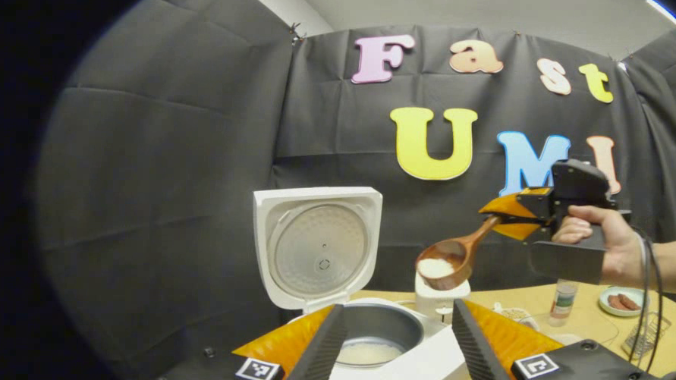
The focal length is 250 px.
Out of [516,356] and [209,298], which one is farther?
[209,298]

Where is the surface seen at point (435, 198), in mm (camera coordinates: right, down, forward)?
(367, 35, 865)

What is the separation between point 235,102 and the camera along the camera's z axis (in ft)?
2.809

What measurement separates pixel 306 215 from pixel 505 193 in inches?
31.11

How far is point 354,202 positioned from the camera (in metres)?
0.453

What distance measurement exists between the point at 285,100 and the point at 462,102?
80.1 cm

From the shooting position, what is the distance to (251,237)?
0.899 m

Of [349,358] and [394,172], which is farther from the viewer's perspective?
[394,172]

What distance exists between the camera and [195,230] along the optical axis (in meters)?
0.703

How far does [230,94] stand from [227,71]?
0.383 feet

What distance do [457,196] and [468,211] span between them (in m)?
0.082

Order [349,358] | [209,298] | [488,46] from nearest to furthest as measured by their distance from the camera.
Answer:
1. [349,358]
2. [209,298]
3. [488,46]

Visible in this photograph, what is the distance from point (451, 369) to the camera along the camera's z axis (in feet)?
0.652

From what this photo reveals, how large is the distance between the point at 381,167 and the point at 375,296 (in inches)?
22.00

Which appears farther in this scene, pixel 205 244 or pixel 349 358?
pixel 205 244

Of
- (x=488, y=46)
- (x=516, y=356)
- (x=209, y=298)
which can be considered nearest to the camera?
(x=516, y=356)

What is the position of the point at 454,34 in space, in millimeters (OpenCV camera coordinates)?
(515, -911, 874)

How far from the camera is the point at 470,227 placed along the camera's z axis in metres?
0.817

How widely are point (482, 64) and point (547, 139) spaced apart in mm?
495

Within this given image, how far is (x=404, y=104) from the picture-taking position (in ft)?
3.039

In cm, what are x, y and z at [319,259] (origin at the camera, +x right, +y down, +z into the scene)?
(-3.9, 15.0, 44.7)

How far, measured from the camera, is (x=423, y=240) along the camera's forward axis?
0.868 meters

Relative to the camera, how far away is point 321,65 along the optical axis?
1.058m
